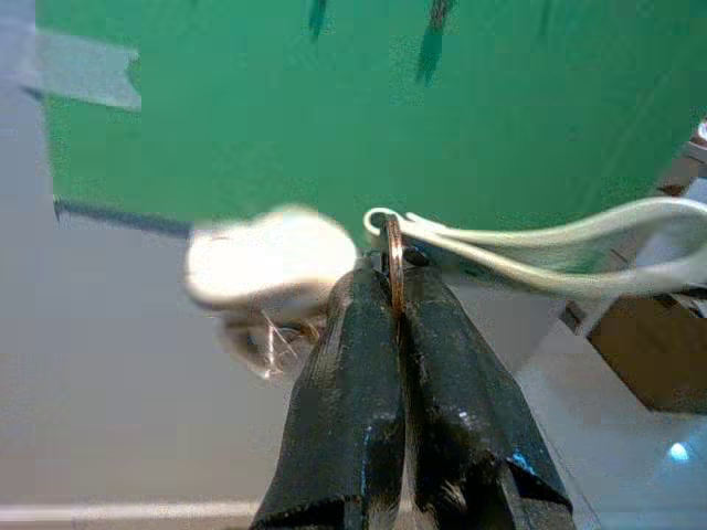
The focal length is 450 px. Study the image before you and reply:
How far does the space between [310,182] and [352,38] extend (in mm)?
138

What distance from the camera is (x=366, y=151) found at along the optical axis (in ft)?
1.442

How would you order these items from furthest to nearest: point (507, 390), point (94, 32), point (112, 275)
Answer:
point (112, 275)
point (94, 32)
point (507, 390)

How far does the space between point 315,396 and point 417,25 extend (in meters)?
0.392

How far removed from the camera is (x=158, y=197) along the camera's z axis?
436 millimetres

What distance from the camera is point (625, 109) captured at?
0.445 meters

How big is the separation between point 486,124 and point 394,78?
10.5 centimetres

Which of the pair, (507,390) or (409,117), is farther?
(409,117)

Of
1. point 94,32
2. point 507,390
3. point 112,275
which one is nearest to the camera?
point 507,390

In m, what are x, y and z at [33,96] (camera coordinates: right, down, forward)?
(-0.269, -0.139, 0.375)

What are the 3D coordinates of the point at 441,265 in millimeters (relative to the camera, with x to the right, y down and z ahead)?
(18, 1, 93)

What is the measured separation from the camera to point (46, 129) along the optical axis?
390 millimetres

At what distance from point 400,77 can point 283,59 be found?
10.5 centimetres

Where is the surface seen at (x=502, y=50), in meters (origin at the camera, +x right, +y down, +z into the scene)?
(0.134, -0.189, 0.398)

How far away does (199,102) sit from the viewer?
0.394 meters

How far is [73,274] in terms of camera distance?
0.472m

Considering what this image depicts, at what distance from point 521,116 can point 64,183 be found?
1.449ft

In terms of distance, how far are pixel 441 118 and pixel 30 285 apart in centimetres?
46.0

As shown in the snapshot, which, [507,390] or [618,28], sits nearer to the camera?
[507,390]

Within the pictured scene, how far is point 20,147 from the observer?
0.396 metres

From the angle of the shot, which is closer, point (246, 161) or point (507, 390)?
point (507, 390)

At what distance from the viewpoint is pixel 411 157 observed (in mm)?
449

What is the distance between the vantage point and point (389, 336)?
0.069m
